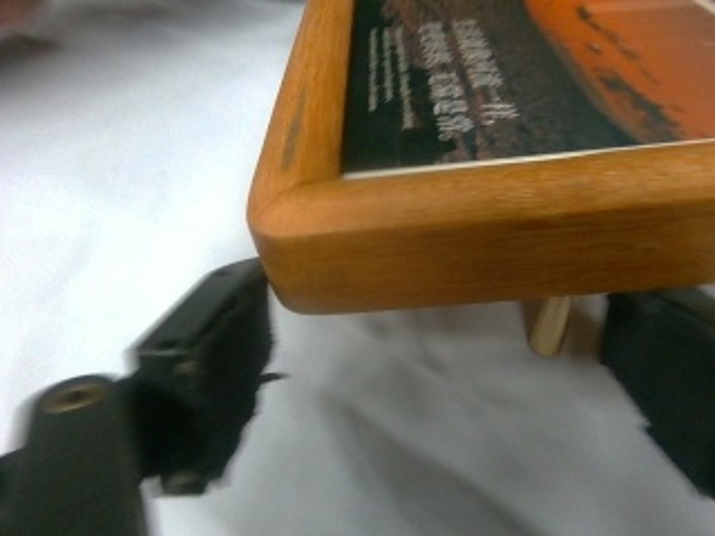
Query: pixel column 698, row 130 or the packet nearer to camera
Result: No packet in view, so I can't say.
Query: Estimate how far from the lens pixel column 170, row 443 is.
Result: 69mm
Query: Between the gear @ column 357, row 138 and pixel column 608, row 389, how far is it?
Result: I can't see the gear here.
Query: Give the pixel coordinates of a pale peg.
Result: column 548, row 324
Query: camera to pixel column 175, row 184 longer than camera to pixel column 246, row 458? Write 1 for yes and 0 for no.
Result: 1
